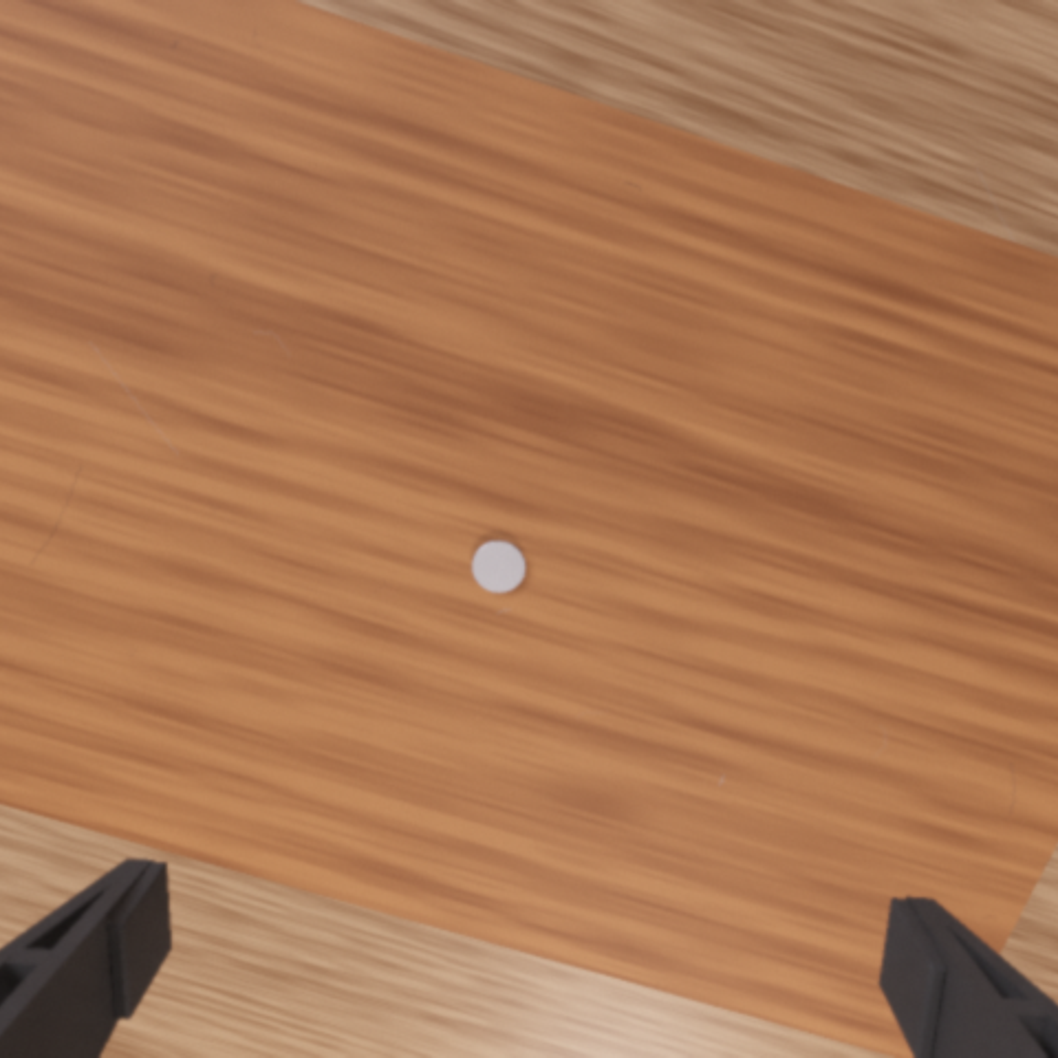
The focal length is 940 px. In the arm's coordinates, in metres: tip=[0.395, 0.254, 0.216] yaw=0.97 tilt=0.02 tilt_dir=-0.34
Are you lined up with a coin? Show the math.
Coin: pixel (499, 567)
Going straight down, the gripper lands at: (537, 559)
Gap right in the image ~ -0.014 m
Gap up in the image ~ -0.003 m
Image right, in the arm's axes = (cos(yaw), sin(yaw)) = (cos(0.97), sin(0.97)) = (0.565, 0.825)
Image up, in the arm's axes = (-sin(yaw), cos(yaw)) = (-0.825, 0.565)
Move = gap right * image right + gap up * image up = -0.014 * (0.565, 0.825) + (-0.003) * (-0.825, 0.565) = (-0.005, -0.013) m
New position = tip + move = (0.395, 0.254) + (-0.005, -0.013) = (0.390, 0.241) m
Distance to move = sqrt((-0.005)**2 + (-0.013)**2) = 0.014 m
Lined up (within 0.02 m)? 0.014 < 0.02, so yes
